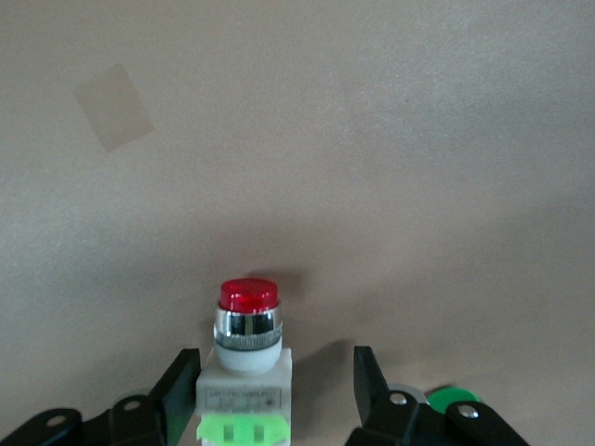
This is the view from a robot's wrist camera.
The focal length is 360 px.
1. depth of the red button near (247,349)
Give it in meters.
About 0.137 metres.
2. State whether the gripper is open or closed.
The gripper is open.
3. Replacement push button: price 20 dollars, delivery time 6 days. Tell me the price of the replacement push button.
The replacement push button costs 20 dollars.
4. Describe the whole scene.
Two black gripper fingers reach in from the bottom of the view over a plain greyish-beige surface. Between them is a push button with a red top, a shiny metal ring and a white body with a bright green part at its base. A round green item is partly hidden by the right finger, and a faint square patch shows on the surface at the upper left.
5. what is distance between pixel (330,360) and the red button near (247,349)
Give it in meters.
Roughly 0.046 metres in a straight line.
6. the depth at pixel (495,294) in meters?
It's roughly 0.163 metres from the lens.
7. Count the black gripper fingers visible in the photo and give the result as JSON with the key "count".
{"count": 2}
